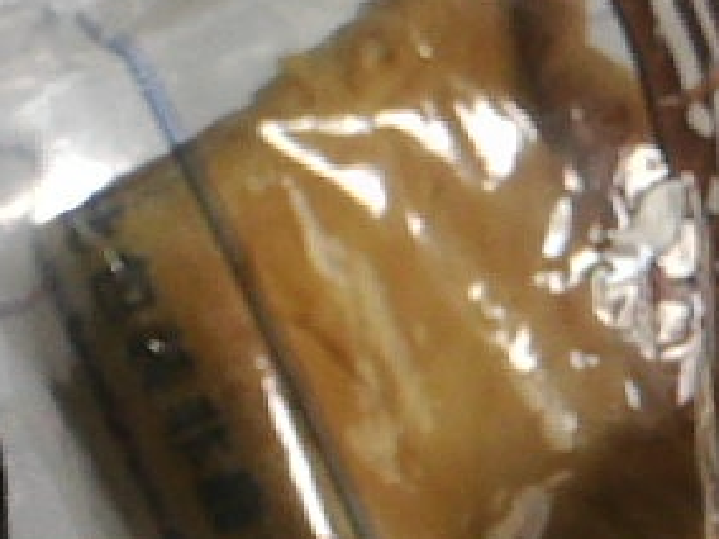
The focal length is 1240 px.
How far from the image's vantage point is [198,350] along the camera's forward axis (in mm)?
102

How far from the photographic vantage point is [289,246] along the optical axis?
10.3 cm

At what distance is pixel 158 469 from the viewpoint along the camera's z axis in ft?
0.344

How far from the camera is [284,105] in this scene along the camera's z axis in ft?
0.358

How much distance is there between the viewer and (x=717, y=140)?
0.123 meters

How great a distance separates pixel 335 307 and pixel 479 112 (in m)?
0.025

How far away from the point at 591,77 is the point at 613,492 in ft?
0.129

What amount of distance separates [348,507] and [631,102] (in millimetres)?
48

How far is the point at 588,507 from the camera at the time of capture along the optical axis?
11.4 cm

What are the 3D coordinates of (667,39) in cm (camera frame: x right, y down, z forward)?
(3.0, -2.2, 12.1)

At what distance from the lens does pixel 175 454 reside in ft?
0.340

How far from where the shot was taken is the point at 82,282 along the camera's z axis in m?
0.106

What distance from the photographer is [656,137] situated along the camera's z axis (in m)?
0.120

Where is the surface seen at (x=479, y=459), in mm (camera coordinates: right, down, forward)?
(10, 16, 109)

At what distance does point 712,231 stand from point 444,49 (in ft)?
0.106

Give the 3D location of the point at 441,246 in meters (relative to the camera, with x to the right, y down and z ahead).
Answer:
(0.007, -0.002, 0.110)
